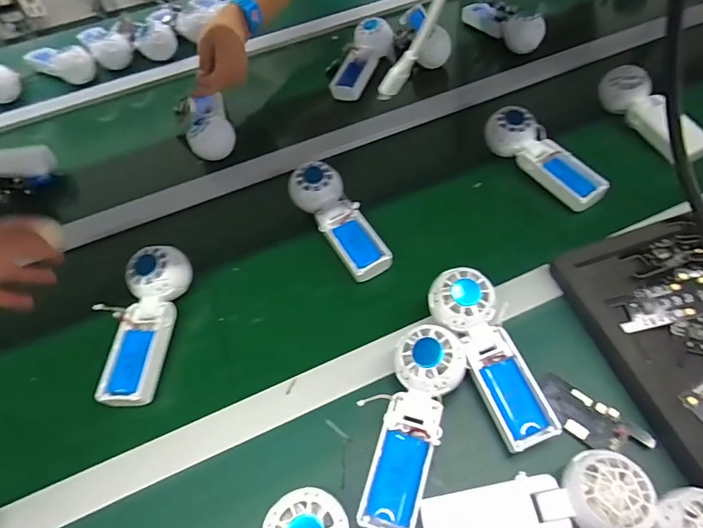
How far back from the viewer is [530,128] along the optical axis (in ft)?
1.882

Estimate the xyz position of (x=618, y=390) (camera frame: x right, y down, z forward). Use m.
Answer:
(0.254, 0.121, 0.412)

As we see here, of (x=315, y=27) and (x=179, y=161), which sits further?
(x=315, y=27)

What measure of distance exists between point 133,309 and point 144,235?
121mm

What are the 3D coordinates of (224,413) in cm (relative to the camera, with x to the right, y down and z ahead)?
(-12.3, 14.6, 44.4)

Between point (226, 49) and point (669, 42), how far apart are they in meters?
0.765

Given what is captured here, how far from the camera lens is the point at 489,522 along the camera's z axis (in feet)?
1.148

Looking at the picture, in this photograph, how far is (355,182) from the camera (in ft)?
2.550

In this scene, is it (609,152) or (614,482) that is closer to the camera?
(614,482)

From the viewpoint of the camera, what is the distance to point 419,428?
1.256ft

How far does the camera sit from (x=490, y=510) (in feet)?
1.161

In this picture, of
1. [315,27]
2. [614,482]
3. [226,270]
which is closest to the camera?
[614,482]

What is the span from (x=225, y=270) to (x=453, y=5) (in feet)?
2.587

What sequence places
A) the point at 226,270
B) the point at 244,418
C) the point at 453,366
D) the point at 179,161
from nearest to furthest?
1. the point at 453,366
2. the point at 244,418
3. the point at 226,270
4. the point at 179,161

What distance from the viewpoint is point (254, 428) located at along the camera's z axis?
437 mm

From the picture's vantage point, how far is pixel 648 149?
1.931 ft

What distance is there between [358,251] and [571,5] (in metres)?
0.899

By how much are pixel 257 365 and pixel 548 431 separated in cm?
29.7

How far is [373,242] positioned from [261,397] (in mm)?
209

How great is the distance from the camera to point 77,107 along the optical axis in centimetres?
82.7

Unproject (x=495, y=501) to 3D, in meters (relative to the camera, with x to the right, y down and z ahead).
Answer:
(0.117, 0.192, 0.355)

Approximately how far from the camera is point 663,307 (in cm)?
41.8

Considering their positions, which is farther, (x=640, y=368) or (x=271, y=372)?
(x=271, y=372)
